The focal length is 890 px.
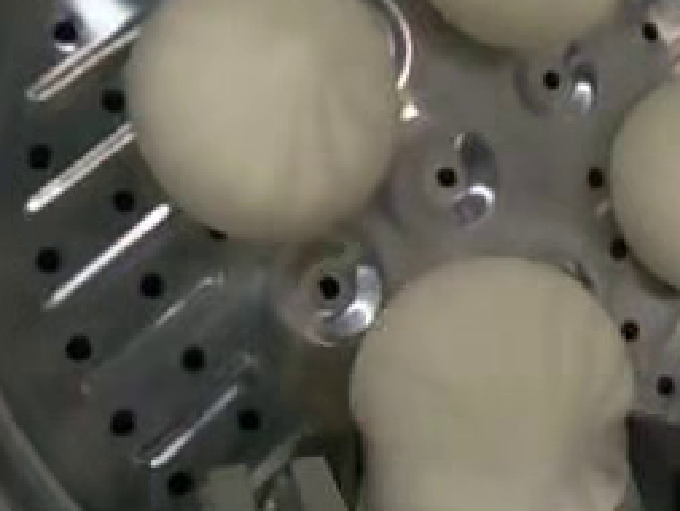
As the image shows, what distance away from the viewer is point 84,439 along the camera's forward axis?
0.811 feet

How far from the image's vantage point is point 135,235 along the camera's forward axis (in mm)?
258

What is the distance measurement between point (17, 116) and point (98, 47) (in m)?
0.030

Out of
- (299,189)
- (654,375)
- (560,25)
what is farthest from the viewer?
(654,375)

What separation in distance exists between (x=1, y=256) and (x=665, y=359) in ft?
0.671

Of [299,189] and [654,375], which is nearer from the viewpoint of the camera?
[299,189]

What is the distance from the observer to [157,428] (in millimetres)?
254

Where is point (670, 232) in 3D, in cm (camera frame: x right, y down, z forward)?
(10.1, -0.7, 25.9)

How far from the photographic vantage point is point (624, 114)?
29.4 centimetres

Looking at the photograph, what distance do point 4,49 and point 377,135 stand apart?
0.105 meters

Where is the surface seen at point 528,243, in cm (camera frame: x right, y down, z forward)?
(6.1, -0.4, 28.2)

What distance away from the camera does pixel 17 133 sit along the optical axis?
254 mm

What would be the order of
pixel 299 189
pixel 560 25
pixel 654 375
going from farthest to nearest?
pixel 654 375 → pixel 560 25 → pixel 299 189

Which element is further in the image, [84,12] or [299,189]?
[84,12]

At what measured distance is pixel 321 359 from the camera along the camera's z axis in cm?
26.7

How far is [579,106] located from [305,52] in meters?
0.116

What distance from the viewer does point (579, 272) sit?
0.285 meters

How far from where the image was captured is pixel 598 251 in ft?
0.941

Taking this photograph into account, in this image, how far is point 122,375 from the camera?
9.96 inches

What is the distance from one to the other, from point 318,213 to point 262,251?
0.123ft

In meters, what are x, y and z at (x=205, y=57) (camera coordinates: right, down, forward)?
(-0.032, -0.048, 0.220)

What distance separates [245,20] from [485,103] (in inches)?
3.84
